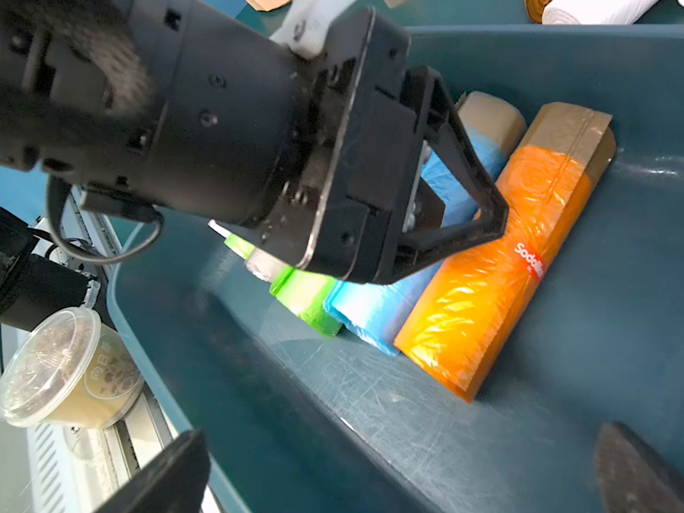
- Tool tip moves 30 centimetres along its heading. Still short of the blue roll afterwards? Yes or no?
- No
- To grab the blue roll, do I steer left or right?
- Left
